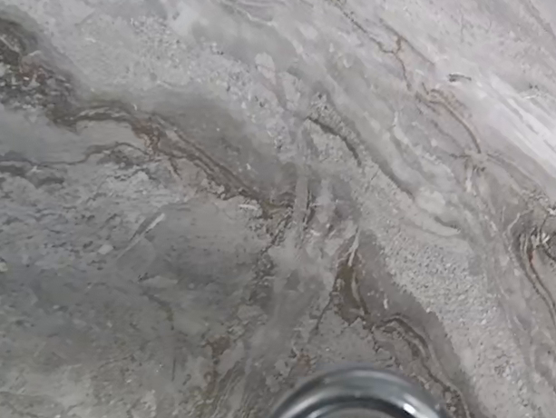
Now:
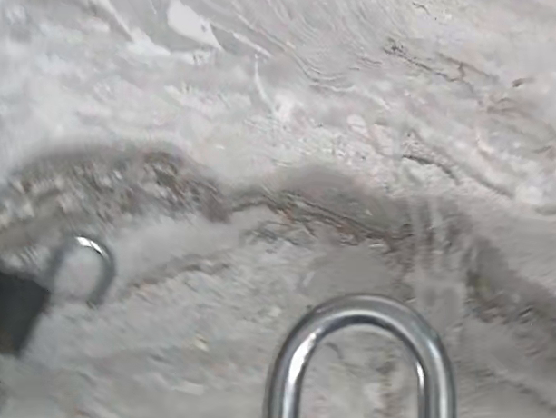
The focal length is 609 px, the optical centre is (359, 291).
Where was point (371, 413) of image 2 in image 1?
[188, 389]
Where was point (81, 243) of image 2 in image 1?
out of view
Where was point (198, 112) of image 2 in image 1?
out of view
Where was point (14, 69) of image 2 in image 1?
out of view
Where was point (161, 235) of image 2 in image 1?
out of view
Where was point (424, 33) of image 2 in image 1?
out of view
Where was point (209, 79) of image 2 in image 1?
out of view
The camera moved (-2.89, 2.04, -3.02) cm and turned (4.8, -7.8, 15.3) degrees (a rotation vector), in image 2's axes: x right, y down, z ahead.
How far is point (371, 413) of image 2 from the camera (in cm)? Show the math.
Match in image 1: (188, 389)
Lens distortion: small, but non-square pixels can throw off triangulation
Depth by eye ≈ 30.2 cm
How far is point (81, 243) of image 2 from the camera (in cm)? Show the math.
Match in image 1: out of view, so can't triangulate
Depth by eye ≈ 27.9 cm
